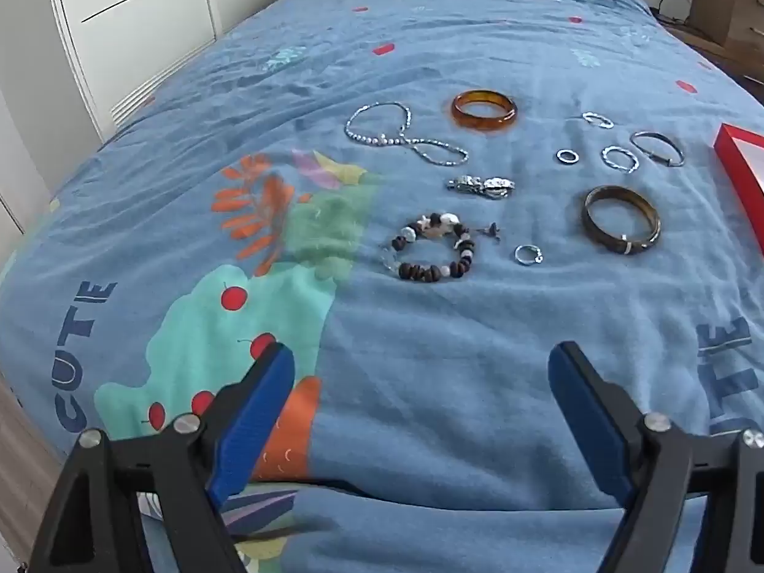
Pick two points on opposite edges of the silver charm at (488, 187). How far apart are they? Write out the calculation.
Real size ~ 6.0 cm
Opposite edges: (446, 184), (513, 189)
Size in the image = sqrt((513 - 446)**2 + (189 - 184)**2) = 67 px
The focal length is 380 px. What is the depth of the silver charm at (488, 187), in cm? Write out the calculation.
Depth = focal length * real size / size in the image = 380 * 6.0 / 67 = 34.0 cm
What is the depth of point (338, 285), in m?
0.261
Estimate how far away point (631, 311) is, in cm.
23.4
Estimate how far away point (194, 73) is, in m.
0.620
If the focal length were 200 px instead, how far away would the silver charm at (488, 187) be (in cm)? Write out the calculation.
Depth = focal length * real size / size in the image = 200 * 6.0 / 67 = 17.9 cm
